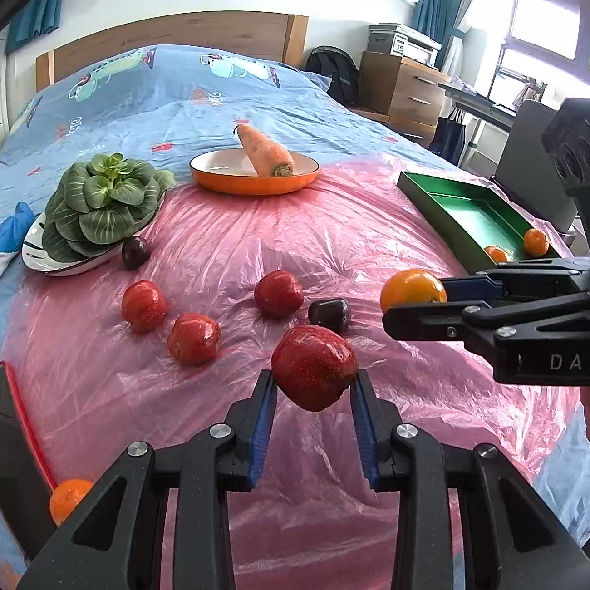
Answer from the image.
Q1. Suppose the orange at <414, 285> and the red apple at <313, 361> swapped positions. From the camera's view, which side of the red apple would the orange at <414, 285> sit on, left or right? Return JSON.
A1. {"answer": "left"}

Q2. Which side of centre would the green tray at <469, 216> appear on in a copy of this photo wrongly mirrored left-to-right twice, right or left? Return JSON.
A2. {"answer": "right"}

